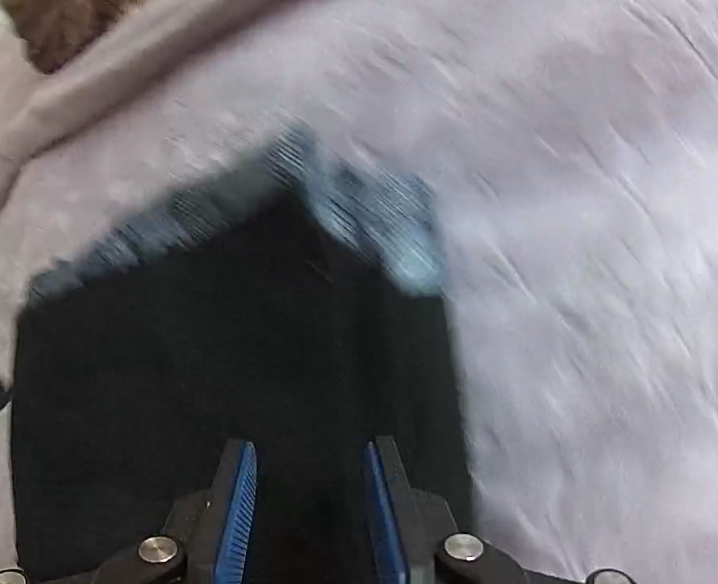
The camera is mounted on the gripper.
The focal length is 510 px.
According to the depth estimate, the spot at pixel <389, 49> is 26 centimeters from the camera.
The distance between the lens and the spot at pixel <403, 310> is 20 centimeters.
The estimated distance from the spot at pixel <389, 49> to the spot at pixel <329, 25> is 6 centimeters.
